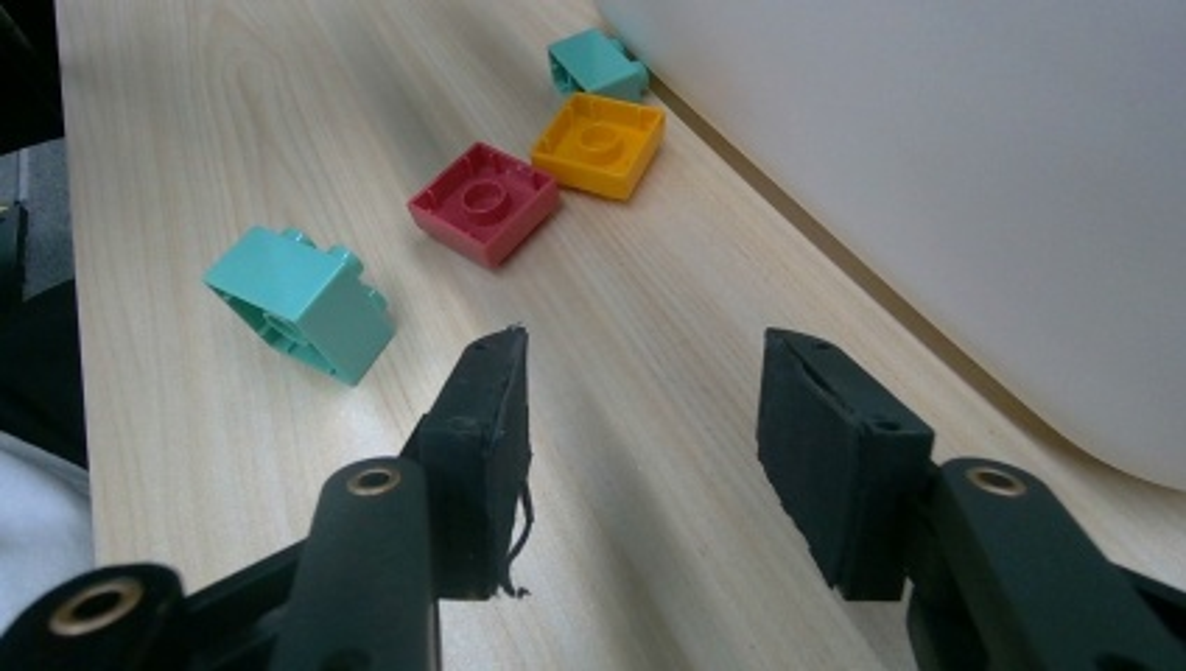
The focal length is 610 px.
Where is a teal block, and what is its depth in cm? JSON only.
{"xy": [289, 286], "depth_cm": 13.9}
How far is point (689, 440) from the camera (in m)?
0.143
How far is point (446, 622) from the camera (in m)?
0.127
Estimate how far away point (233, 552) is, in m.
0.139
